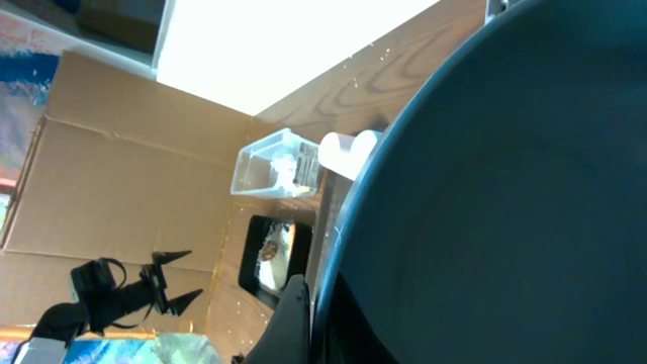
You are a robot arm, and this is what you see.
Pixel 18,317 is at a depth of 0.908 m.
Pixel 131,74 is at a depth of 1.074 m.
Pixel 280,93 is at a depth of 1.024 m.
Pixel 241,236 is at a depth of 1.055 m.
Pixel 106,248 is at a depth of 1.020 m.
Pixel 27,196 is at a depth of 0.926 m.
